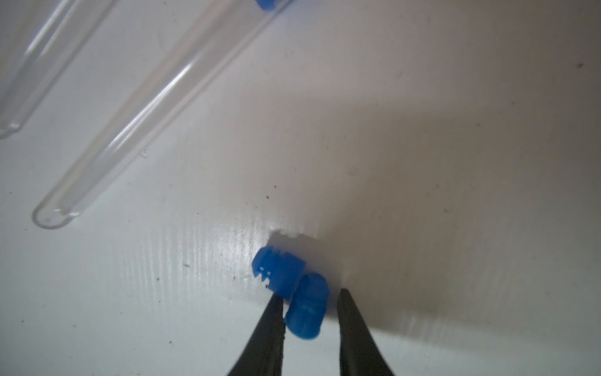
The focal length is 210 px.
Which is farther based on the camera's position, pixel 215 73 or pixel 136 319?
pixel 136 319

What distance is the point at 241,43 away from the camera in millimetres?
85

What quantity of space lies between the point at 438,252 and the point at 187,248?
0.118m

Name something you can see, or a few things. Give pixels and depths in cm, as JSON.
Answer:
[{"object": "loose stopper", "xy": [307, 310], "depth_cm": 8.3}]

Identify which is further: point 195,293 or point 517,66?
point 195,293

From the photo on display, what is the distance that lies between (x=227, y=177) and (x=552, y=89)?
13.1cm

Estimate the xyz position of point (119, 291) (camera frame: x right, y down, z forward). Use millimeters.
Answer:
(-99, 53, 112)

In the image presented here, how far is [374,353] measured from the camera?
6.3cm

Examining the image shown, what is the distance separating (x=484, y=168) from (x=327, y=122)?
0.065 metres

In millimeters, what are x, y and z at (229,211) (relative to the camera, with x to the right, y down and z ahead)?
(-36, 12, 99)

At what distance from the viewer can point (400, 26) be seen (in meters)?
0.079

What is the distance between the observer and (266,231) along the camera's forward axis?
0.100 meters

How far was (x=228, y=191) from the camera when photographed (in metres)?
0.097

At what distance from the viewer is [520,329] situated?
0.309 feet

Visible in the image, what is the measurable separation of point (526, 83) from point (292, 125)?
0.291 feet

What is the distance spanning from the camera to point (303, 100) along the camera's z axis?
3.42 inches

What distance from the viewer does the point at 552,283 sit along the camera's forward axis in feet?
0.293
